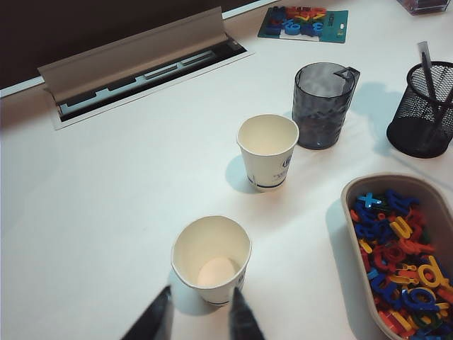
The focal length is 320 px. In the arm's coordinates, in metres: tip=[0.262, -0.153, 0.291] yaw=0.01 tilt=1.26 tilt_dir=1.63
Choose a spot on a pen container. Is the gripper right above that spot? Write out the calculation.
Pen container: pixel (420, 127)
Where the gripper would land: below the image
Error right in the image: about 0.228 m
Error up in the image: about 0.301 m
Image right, in the arm's axes = (cos(yaw), sin(yaw)) = (cos(0.01), sin(0.01)) = (1.000, 0.010)
Image up, in the arm's axes = (-sin(yaw), cos(yaw)) = (-0.010, 1.000)
Move = error right * image right + error up * image up = 0.228 * (1.000, 0.010) + 0.301 * (-0.010, 1.000) = (0.225, 0.303) m
New position = tip + move = (0.262, -0.153) + (0.225, 0.303) = (0.487, 0.150) m
Length of the move = sqrt(0.225^2 + 0.303^2) = 0.377 m
Lined up (within 0.02 m)? 0.377 >= 0.02, so no
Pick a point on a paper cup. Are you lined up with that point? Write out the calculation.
Paper cup: pixel (267, 137)
Where the gripper would land: below the image
Error right in the image: about 0.027 m
Error up in the image: about 0.285 m
Image right, in the arm's axes = (cos(yaw), sin(yaw)) = (cos(0.01), sin(0.01)) = (1.000, 0.010)
Image up, in the arm's axes = (-sin(yaw), cos(yaw)) = (-0.010, 1.000)
Move = error right * image right + error up * image up = 0.027 * (1.000, 0.010) + 0.285 * (-0.010, 1.000) = (0.024, 0.285) m
New position = tip + move = (0.262, -0.153) + (0.024, 0.285) = (0.286, 0.132) m
Length of the move = sqrt(0.024^2 + 0.285^2) = 0.286 m
Lined up (within 0.02 m)? 0.286 >= 0.02, so no
